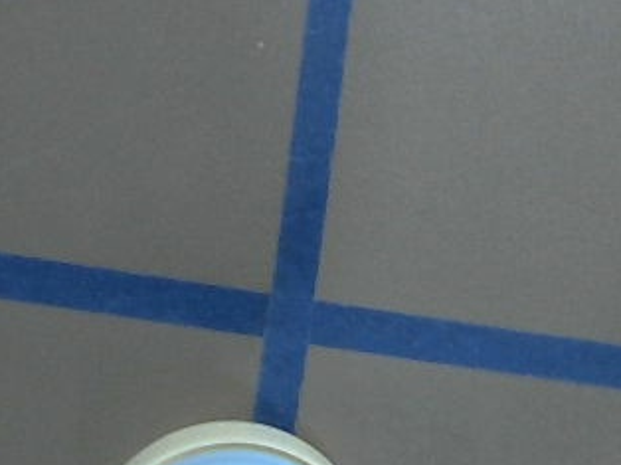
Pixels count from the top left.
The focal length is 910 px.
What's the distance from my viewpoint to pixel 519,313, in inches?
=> 8.3 in
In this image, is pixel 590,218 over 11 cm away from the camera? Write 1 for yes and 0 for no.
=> 1
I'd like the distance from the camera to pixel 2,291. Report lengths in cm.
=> 19.5 cm
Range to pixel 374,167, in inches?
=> 8.1 in
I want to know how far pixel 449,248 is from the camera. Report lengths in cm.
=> 20.9 cm
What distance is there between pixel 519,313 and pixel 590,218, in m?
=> 0.027 m
